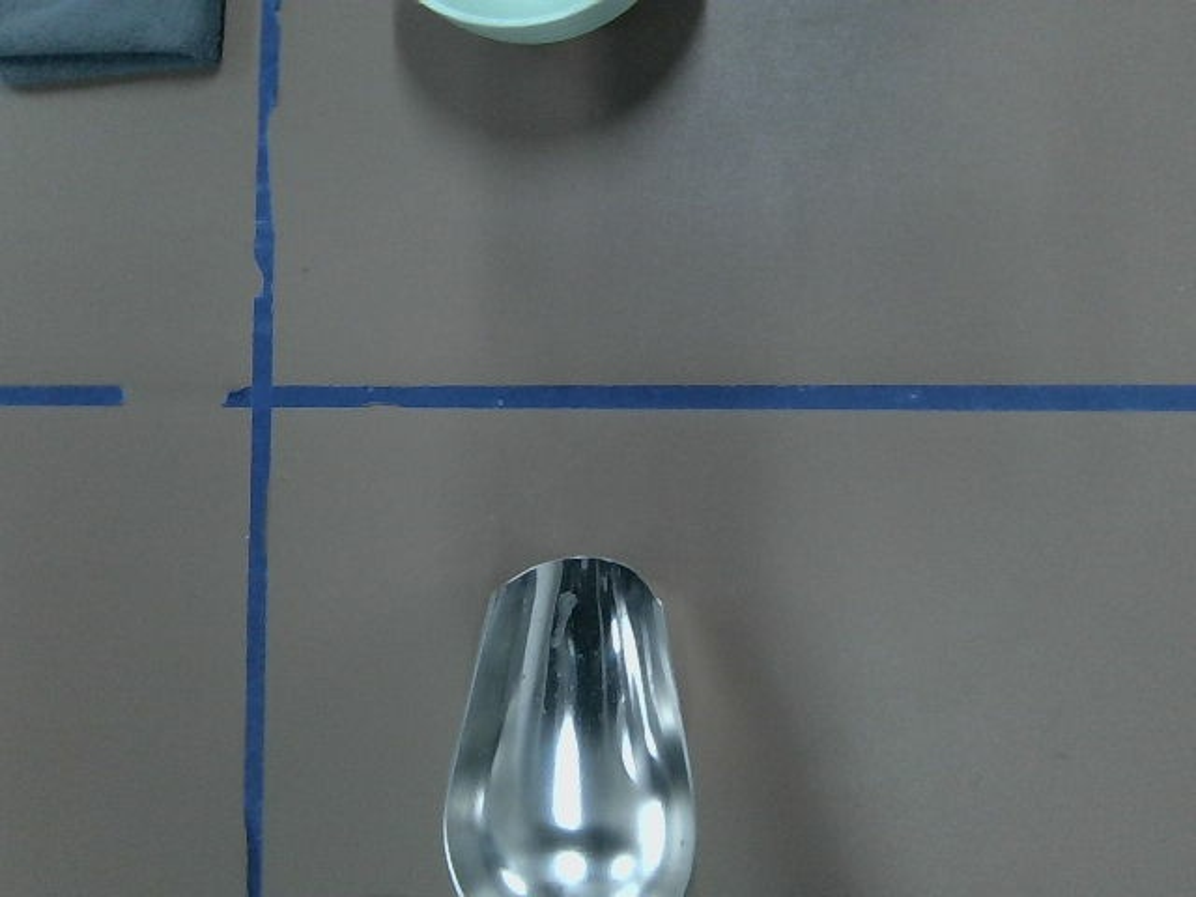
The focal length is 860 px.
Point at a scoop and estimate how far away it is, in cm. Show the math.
Location: (570, 793)
Endpoints: (462, 726), (681, 726)
Size in pixels = 681 - 462 = 219 px
Real size ≈ 8.8 cm
Depth = focal length · real size / size in pixels = 860 · 8.8 / 219 = 34.6 cm
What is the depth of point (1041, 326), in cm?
33.8
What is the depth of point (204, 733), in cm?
39.8
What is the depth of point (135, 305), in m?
0.405
